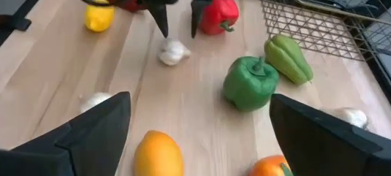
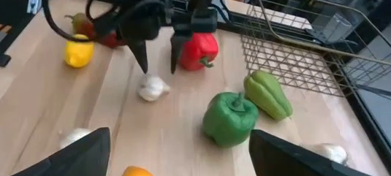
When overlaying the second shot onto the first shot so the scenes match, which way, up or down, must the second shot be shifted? up
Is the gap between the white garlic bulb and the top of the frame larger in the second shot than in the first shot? yes
